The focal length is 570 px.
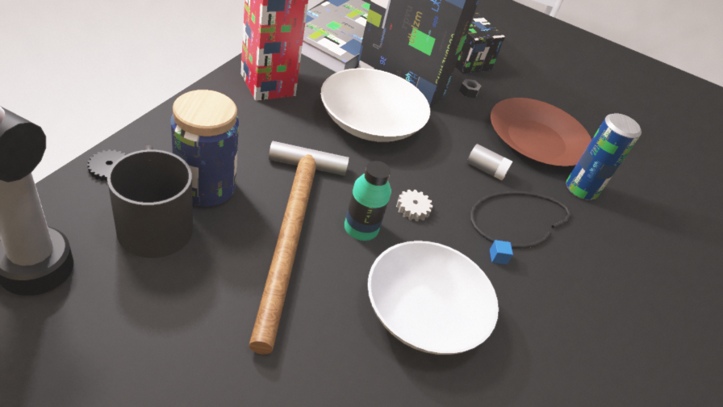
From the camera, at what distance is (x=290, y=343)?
0.615 m

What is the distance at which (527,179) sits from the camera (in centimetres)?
89.3

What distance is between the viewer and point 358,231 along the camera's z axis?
2.383 feet

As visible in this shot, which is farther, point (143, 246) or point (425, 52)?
point (425, 52)

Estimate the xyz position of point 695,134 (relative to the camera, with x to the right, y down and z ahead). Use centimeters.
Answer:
(64.0, -13.2, 109.0)

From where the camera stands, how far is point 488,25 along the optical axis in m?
1.076

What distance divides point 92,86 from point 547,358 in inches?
67.96

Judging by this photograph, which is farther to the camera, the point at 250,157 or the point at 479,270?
the point at 250,157

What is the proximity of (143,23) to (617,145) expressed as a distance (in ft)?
6.304

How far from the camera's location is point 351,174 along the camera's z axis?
2.698 feet

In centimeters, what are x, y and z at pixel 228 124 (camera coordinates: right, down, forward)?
(-15.2, -9.0, 65.0)

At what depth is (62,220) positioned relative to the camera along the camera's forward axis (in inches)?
26.33

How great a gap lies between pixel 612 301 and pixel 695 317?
11.7cm

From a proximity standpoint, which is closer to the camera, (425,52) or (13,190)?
(13,190)

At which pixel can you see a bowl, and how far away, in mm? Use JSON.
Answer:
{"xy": [432, 297], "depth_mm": 690}

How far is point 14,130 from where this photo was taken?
0.467m

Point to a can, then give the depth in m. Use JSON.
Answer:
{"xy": [603, 156], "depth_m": 0.823}

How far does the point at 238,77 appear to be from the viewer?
93.1cm

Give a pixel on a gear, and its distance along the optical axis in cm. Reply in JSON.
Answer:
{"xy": [414, 205], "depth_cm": 78.3}

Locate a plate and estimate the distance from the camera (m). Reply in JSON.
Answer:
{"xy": [540, 131], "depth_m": 0.987}

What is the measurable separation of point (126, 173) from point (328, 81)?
36.9 cm
